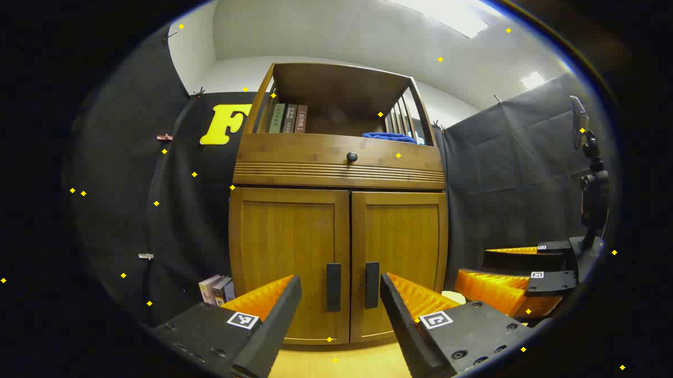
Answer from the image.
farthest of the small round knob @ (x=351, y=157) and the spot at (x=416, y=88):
The spot at (x=416, y=88)
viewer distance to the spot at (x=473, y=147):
100.7cm
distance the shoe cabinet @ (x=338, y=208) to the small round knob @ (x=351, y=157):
13.8cm
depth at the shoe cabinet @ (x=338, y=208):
40.4cm
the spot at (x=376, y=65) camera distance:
180.6cm
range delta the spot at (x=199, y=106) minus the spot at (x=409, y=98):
-52.1cm
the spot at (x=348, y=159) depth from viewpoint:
42.0cm
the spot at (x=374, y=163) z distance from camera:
44.1cm
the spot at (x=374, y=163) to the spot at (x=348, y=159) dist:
7.0cm
